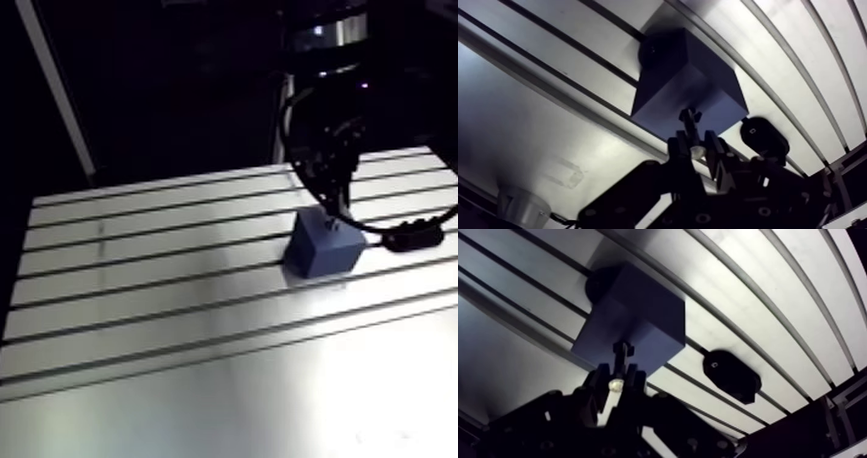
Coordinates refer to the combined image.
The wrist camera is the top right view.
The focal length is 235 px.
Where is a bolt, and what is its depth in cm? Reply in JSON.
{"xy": [690, 120], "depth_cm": 18.5}
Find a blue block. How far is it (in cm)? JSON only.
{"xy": [684, 79], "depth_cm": 17.3}
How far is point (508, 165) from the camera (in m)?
0.40
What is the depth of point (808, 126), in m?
0.29
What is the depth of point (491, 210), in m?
0.59
